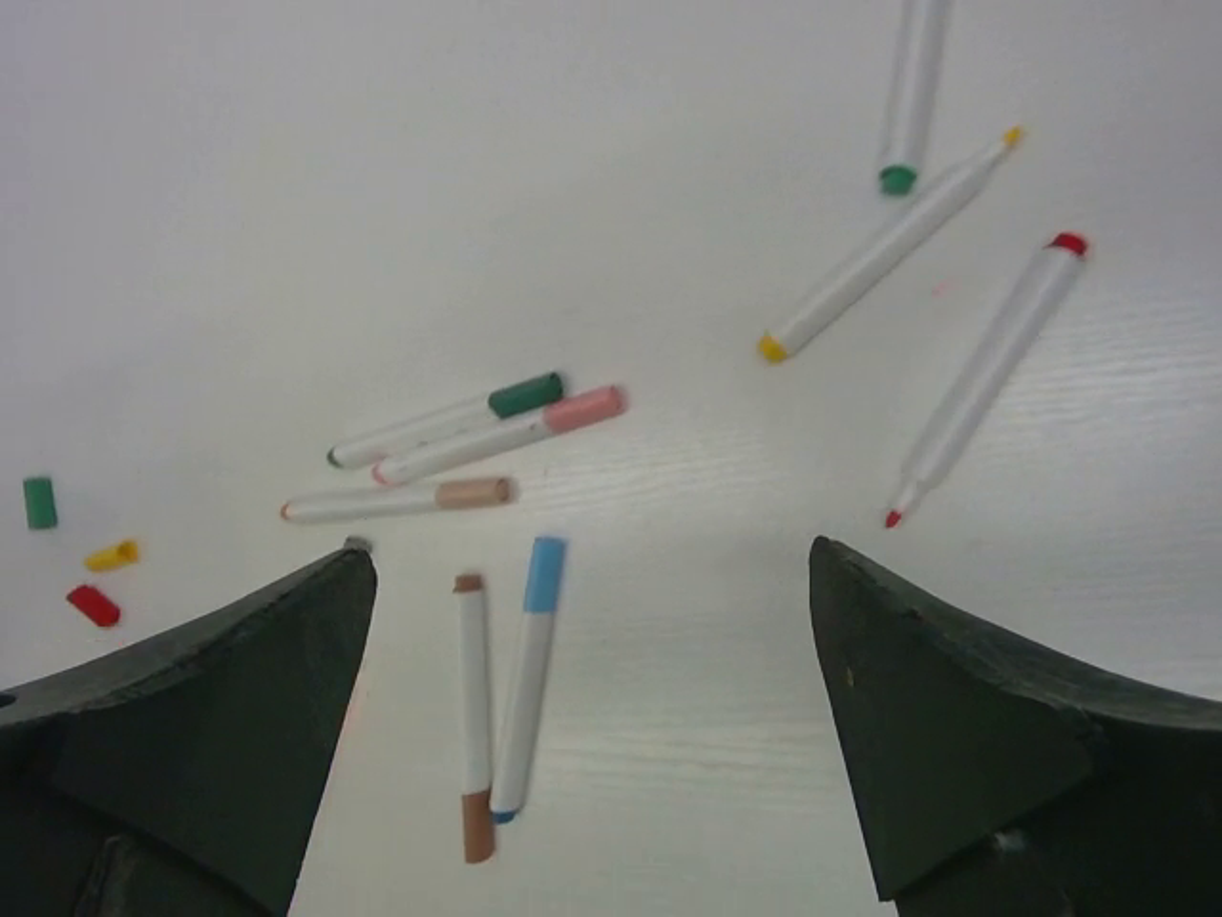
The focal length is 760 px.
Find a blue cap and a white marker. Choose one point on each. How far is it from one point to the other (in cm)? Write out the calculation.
Blue cap: at (548, 549), depth ≈ 31.3 cm
White marker: at (1051, 276), depth ≈ 24.7 cm
Offset across the image ≈ 19.7 cm
Depth offset = 31.3 - 24.7 = 6.6 cm
Straight-line distance = √(offset across the image² + depth offset²) = √(19.7² + 6.6²) = 20.8 cm
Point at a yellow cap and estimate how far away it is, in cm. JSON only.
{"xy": [770, 348], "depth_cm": 28.0}
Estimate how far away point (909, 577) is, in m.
0.27
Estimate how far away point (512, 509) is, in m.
0.33
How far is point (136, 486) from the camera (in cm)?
41.5
